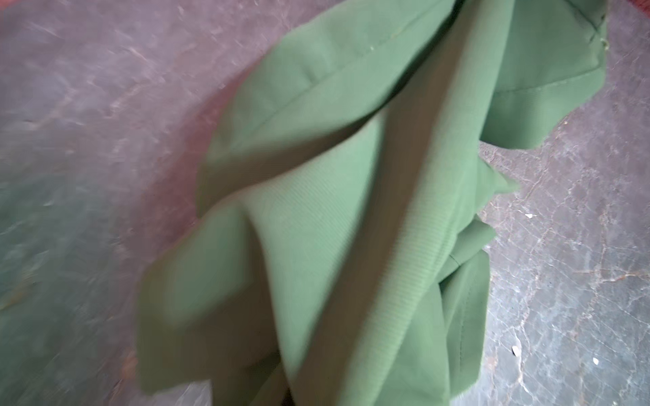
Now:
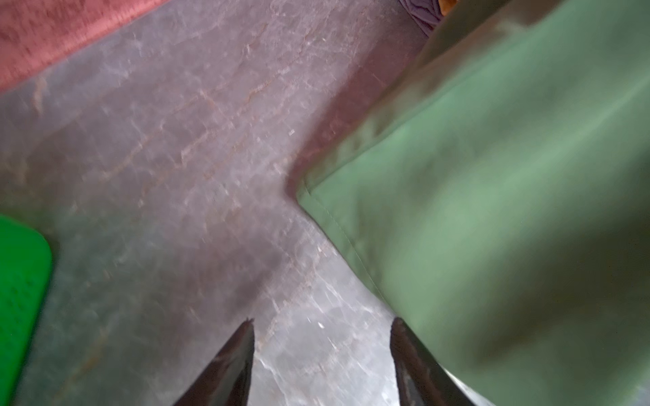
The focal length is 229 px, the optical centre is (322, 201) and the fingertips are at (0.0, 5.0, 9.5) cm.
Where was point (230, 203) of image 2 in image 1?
[160, 151]
